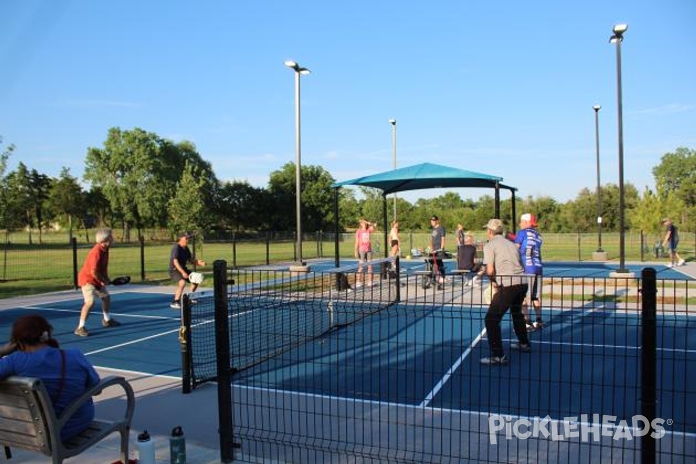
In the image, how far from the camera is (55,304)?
1366cm

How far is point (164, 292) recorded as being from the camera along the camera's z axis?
15.9 m

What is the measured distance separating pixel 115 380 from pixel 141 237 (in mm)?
14935

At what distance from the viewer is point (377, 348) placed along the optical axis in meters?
8.02

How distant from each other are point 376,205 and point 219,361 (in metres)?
53.1

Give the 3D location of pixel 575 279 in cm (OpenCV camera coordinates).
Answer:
(691, 145, 1723)

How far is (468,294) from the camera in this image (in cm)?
1402

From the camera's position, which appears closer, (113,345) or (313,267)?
(113,345)

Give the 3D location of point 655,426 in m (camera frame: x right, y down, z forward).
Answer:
(1.86, 1.18, 3.45)

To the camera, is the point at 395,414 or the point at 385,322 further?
the point at 385,322

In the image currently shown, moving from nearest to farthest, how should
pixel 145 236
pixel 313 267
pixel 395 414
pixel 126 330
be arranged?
pixel 395 414 < pixel 126 330 < pixel 313 267 < pixel 145 236

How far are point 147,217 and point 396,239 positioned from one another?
6442 centimetres

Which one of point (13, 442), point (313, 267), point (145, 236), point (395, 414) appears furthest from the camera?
point (145, 236)

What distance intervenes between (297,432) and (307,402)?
864 mm

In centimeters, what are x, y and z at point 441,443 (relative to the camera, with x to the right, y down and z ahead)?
(74, 168, 451)

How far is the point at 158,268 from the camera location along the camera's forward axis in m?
24.8

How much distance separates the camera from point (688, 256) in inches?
1158

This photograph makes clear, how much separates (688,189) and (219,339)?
8474 cm

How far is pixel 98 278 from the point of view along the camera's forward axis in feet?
32.4

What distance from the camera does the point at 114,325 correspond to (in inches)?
416

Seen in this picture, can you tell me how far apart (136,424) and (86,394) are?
1.88 meters

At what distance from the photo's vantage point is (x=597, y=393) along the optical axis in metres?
6.05

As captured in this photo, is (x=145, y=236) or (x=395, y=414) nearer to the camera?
(x=395, y=414)
